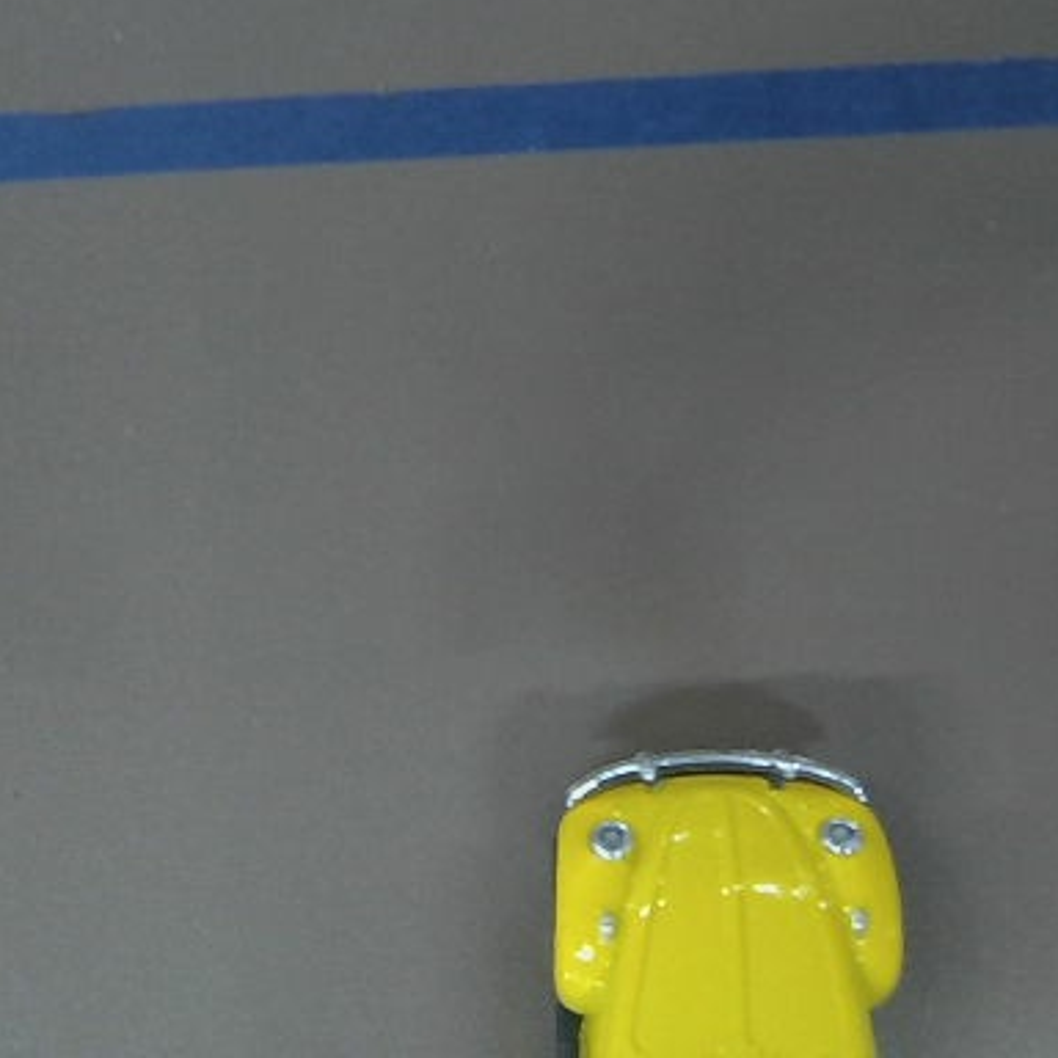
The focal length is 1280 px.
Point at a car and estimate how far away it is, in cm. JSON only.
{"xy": [725, 877], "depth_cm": 17.5}
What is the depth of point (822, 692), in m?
0.196
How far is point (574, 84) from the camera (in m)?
0.189
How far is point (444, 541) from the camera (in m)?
0.194
